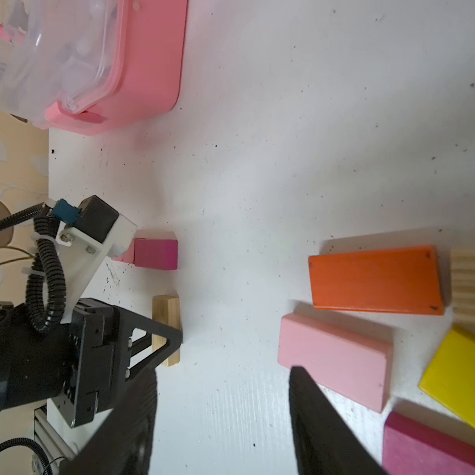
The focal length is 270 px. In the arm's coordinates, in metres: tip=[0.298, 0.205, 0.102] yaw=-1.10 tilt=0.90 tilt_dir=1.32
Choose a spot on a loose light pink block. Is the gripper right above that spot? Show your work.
Loose light pink block: at (335, 361)
Where the gripper would land: (317, 337)
Offset right in the image ~ 0.009 m
Offset up in the image ~ -0.010 m
Image right, in the arm's axes = (cos(yaw), sin(yaw)) = (cos(-1.10), sin(-1.10)) = (0.454, -0.891)
Image up, in the arm's axes = (-sin(yaw), cos(yaw)) = (0.891, 0.454)
Move = offset right * image right + offset up * image up = 0.009 * (0.454, -0.891) + (-0.010) * (0.891, 0.454) = (-0.005, -0.013) m
Target = tip + move = (0.298, 0.205) + (-0.005, -0.013) = (0.293, 0.192) m
Distance to move = sqrt((-0.005)**2 + (-0.013)**2) = 0.014 m
Lined up (within 0.02 m)? 0.014 < 0.02, so yes
